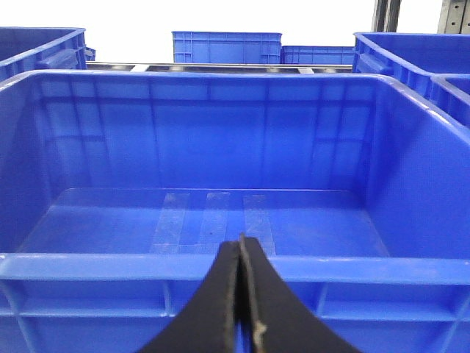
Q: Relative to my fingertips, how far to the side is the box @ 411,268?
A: 73 millimeters to the right
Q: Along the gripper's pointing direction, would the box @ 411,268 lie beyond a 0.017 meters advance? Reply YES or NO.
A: YES
